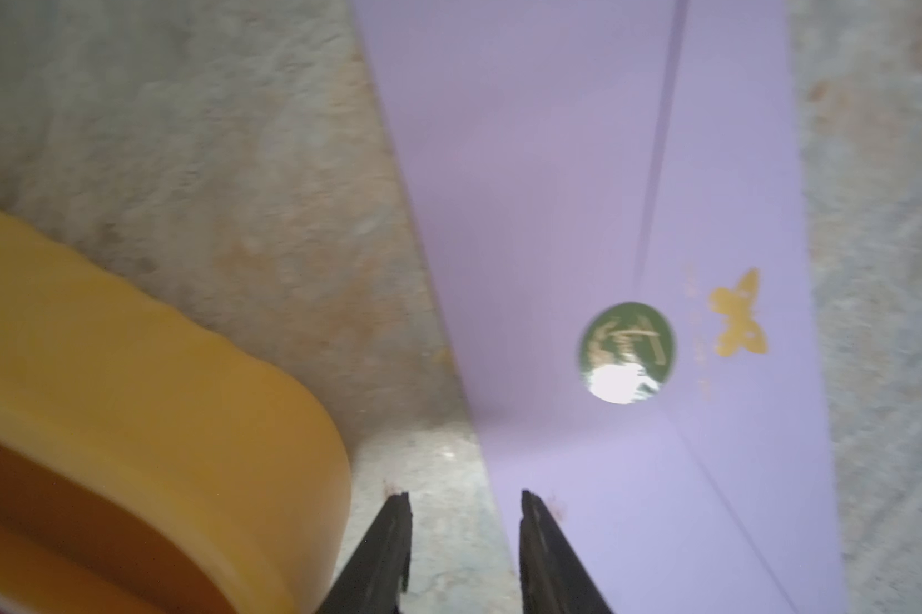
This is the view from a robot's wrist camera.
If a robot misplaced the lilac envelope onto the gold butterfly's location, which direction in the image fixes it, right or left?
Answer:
left
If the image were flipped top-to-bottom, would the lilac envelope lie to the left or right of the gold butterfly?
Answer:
left
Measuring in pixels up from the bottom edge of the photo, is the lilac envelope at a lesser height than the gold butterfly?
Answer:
no
